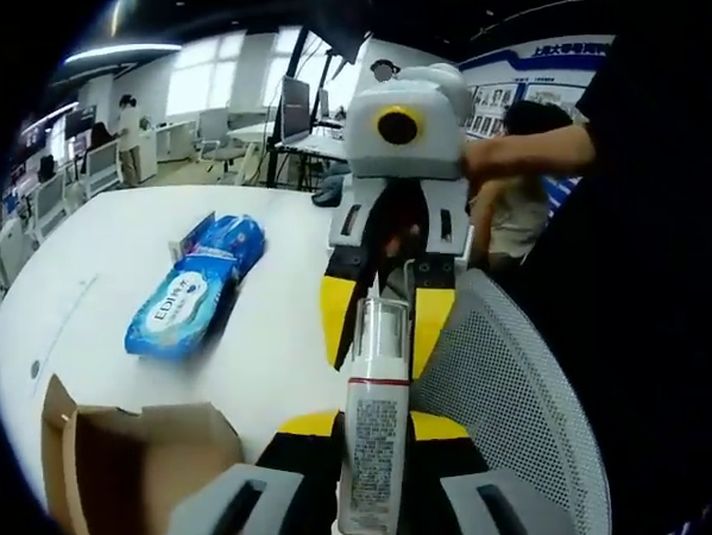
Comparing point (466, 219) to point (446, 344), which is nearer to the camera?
point (466, 219)

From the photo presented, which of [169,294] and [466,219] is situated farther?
[169,294]

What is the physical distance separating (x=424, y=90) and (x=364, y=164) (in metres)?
0.06

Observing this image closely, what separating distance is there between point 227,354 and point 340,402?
0.14 meters

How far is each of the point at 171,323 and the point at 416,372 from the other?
272mm

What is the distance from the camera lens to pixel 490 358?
0.20 metres

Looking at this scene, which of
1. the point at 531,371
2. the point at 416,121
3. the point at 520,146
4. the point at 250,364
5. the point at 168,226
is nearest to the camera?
the point at 416,121

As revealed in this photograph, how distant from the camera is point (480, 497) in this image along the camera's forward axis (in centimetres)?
3.6

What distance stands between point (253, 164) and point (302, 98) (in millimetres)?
1553

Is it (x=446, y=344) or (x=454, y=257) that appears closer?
(x=454, y=257)

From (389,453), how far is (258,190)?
0.70 m

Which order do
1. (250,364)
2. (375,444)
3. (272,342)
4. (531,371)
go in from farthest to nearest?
(272,342)
(250,364)
(531,371)
(375,444)

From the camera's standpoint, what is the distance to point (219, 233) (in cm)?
35.5

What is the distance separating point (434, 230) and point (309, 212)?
0.49 m

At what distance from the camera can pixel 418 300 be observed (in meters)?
0.12

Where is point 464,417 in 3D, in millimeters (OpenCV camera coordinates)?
(105, 146, 197)

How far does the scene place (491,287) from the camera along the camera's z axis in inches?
8.88

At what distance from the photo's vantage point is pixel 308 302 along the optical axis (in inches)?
13.89

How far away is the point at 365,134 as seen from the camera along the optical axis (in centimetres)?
13.7

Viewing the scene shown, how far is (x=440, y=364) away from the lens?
9.81 inches

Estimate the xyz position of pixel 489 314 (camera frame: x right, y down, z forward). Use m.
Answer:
(0.131, 0.044, 0.219)

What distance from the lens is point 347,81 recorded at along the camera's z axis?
10.061 ft

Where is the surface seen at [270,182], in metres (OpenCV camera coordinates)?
(-0.329, -0.330, 0.886)
